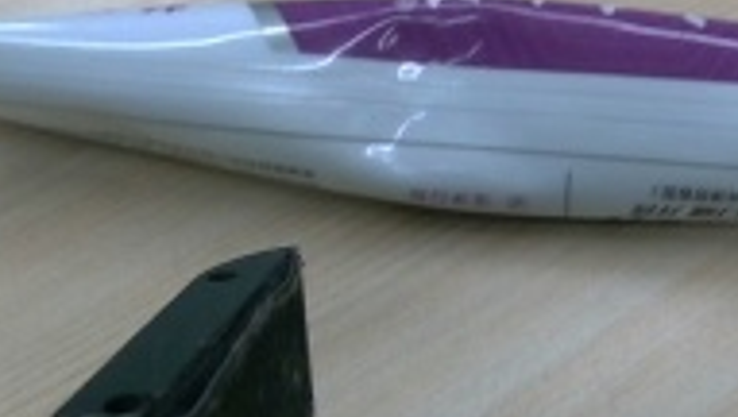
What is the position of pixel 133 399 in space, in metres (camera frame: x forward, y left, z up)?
(0.070, 0.018, -0.015)

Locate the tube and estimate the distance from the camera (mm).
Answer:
(492, 110), 136 mm

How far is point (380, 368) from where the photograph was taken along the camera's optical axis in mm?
140

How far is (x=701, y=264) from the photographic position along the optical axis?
13.9cm

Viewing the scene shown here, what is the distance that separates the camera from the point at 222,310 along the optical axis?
0.084 m

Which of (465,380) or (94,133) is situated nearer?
(465,380)

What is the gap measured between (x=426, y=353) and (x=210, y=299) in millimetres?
61

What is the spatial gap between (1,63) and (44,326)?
0.044 meters

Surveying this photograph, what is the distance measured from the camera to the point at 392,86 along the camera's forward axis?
0.457 ft

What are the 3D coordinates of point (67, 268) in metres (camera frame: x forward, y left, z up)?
(0.163, 0.052, -0.011)

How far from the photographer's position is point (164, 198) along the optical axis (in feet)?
0.551

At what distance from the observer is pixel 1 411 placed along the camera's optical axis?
0.149m

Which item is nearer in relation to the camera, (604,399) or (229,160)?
(604,399)

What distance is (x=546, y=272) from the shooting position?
0.144 metres

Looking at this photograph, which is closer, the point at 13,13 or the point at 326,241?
the point at 326,241

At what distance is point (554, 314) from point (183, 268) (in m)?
0.067

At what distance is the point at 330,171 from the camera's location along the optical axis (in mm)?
146
